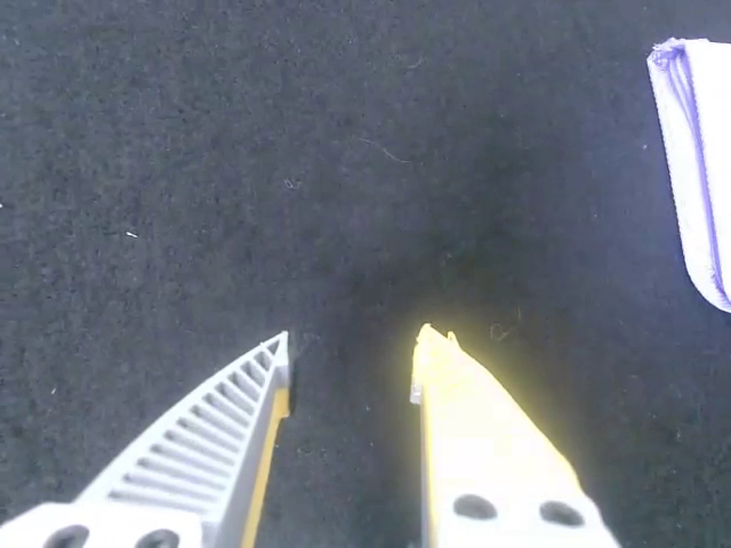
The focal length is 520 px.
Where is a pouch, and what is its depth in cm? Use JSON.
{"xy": [697, 171], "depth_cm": 22.0}
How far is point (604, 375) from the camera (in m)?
0.205
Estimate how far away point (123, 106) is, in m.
0.203
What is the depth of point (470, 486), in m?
0.080
